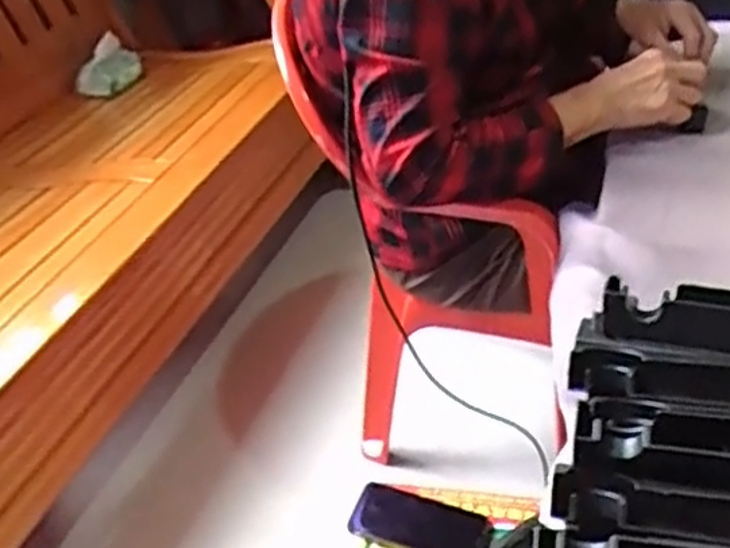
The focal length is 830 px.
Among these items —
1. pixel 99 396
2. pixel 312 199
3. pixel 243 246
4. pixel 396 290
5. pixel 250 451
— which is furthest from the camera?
pixel 312 199

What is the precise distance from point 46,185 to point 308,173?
51.7 centimetres

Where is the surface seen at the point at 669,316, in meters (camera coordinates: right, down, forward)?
(0.186, 0.026, 0.496)

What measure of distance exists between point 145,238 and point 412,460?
55.5 centimetres

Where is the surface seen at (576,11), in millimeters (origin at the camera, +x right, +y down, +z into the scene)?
(286, -354, 1110)

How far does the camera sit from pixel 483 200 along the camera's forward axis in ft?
2.928

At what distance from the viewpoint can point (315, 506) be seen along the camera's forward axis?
143.6 centimetres

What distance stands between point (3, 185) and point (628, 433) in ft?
5.085

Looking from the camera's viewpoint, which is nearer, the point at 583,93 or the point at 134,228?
the point at 583,93

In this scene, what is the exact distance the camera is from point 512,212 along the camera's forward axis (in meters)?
0.919

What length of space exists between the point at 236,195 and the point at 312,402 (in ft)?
1.468

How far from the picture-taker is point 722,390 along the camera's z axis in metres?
0.470

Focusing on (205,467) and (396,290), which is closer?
(396,290)

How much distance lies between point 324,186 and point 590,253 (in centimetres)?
131.1

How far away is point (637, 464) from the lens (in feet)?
1.421

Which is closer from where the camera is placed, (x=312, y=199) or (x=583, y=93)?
(x=583, y=93)

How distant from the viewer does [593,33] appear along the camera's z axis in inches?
44.83

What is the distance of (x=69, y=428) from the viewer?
4.085ft

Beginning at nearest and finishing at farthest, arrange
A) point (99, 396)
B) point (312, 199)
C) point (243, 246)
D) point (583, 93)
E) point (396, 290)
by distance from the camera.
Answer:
1. point (583, 93)
2. point (396, 290)
3. point (99, 396)
4. point (243, 246)
5. point (312, 199)

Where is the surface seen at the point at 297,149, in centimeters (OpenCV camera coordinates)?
(-13.9, -25.8, 173.4)

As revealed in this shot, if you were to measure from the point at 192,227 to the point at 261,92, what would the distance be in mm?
496

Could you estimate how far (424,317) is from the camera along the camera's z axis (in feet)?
3.629

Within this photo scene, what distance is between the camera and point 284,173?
1716 millimetres
